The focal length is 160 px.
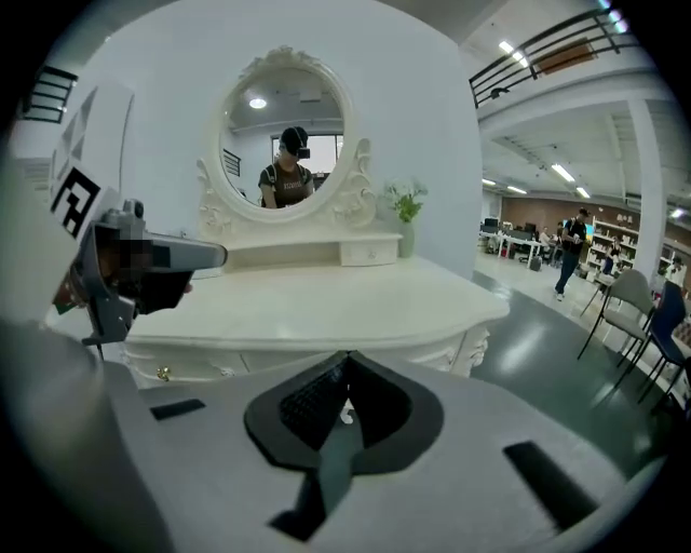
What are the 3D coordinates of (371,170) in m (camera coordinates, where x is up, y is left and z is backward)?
(0.348, -0.082, -0.498)

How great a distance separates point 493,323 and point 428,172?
572mm

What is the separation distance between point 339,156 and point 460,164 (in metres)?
0.537

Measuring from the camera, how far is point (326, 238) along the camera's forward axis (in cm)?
44.7

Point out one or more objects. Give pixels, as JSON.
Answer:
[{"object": "drawer knob", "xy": [165, 374]}]

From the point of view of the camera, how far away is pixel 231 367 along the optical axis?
0.722 ft

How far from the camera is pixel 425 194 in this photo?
49.6 centimetres

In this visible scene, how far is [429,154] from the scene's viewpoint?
51.6cm

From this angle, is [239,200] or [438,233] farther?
[438,233]

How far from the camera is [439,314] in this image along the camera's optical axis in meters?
0.236

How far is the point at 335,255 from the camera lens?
1.837 feet

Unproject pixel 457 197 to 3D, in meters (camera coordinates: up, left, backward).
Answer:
(0.328, -0.479, -0.595)

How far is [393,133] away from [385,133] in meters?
0.031

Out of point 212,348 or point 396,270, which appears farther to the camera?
point 396,270

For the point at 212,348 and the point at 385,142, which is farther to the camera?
the point at 385,142

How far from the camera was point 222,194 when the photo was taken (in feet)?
1.487

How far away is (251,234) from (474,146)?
105.2cm

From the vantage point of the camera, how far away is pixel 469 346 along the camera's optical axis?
0.885 ft
